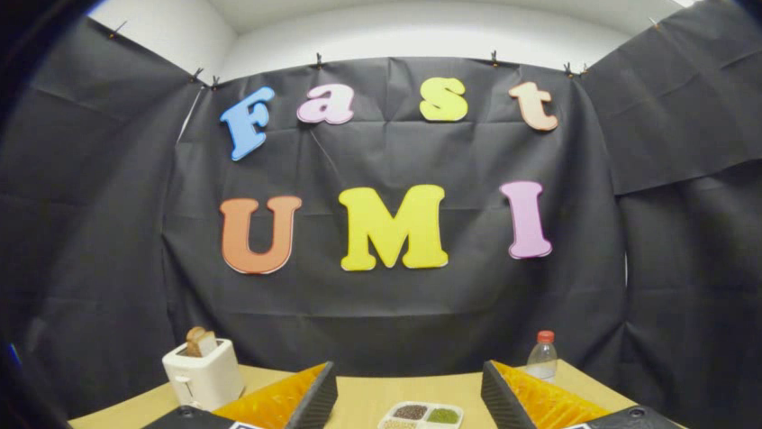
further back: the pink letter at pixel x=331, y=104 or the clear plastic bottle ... the pink letter
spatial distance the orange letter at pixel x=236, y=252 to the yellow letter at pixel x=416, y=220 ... 63.8 centimeters
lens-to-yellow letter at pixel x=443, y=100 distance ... 97.2 centimeters
